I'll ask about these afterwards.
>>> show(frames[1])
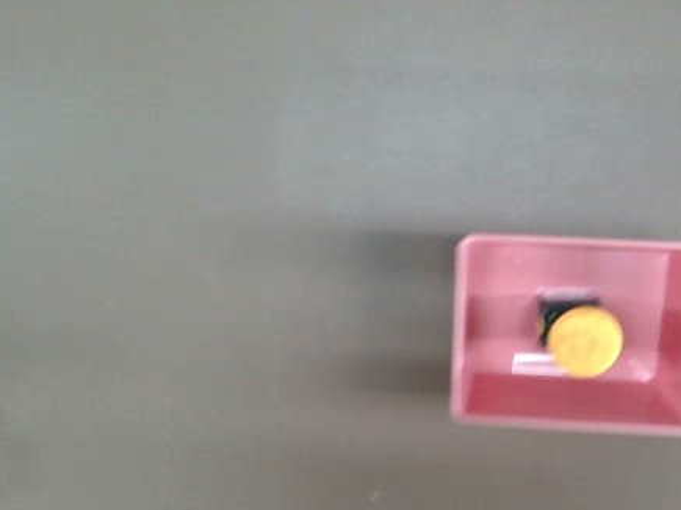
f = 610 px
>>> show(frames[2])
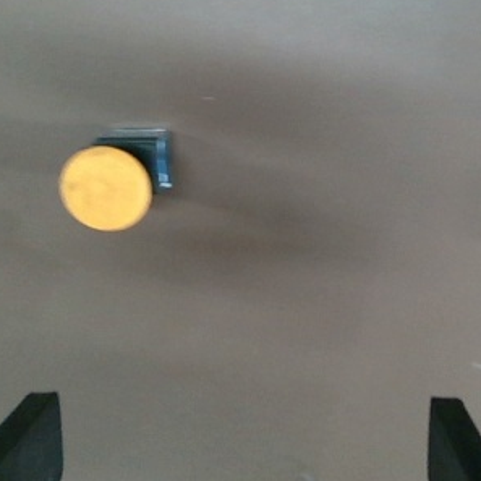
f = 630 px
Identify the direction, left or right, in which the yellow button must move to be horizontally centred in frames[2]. right
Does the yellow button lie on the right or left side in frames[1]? right
